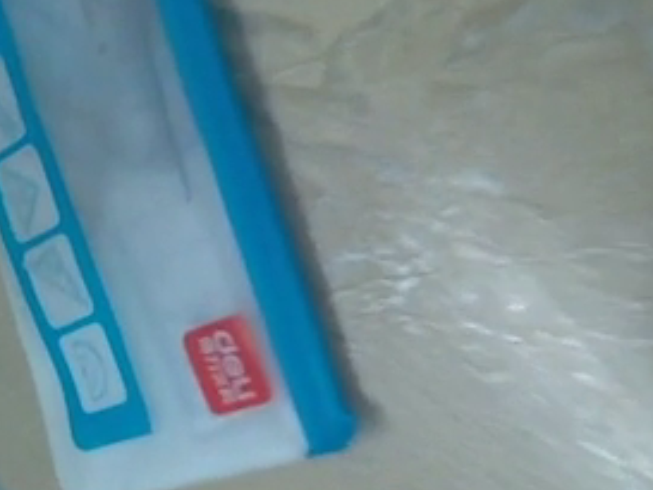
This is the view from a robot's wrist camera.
the spot at pixel <178, 369> rearward offset from the spot at pixel <563, 60>:
50 millimeters
Euclidean the spot at pixel <3, 247>–the spot at pixel <147, 58>:
63 millimeters
distance from camera to the spot at pixel <147, 58>:
188 millimeters
sensor-to-spot at pixel <3, 247> distance:
221 millimeters
the spot at pixel <376, 343> distance from the spot at pixel <563, 60>:
58 millimeters
the spot at pixel <376, 343> observed depth:
167 millimeters
